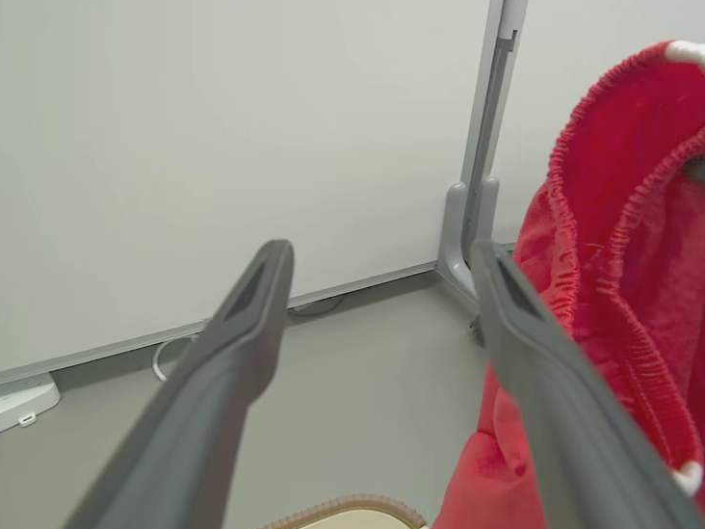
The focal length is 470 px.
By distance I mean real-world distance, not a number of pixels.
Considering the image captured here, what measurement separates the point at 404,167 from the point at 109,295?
0.46 meters

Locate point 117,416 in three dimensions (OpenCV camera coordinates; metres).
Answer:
(-0.324, 0.209, 0.703)

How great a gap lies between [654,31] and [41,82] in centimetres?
97.4

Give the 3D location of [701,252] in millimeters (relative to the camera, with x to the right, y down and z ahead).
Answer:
(133, -4, 167)

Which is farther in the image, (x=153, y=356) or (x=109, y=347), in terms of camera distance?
(x=153, y=356)

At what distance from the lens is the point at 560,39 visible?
0.74 meters

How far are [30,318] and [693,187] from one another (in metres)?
0.72

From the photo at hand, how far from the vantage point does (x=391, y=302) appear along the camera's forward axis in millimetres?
931

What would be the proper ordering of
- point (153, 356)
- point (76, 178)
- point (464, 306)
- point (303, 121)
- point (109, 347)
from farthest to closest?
point (464, 306) → point (153, 356) → point (109, 347) → point (303, 121) → point (76, 178)

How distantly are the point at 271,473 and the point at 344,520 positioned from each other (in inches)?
8.50

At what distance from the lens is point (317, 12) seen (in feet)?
1.87

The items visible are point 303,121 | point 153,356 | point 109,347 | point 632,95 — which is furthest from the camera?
point 153,356

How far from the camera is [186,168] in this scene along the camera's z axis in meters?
0.61

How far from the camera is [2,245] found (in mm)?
573

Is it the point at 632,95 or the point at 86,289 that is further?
the point at 86,289

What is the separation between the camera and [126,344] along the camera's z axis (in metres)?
0.71

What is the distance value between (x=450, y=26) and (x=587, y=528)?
2.360ft

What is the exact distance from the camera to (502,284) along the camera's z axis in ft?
0.28

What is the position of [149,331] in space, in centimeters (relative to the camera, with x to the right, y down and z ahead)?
(-29.0, 9.5, 72.0)

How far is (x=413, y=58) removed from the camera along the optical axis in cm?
65.6

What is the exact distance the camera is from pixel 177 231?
2.150 feet

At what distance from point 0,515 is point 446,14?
2.756ft

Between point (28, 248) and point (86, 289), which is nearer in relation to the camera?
point (28, 248)
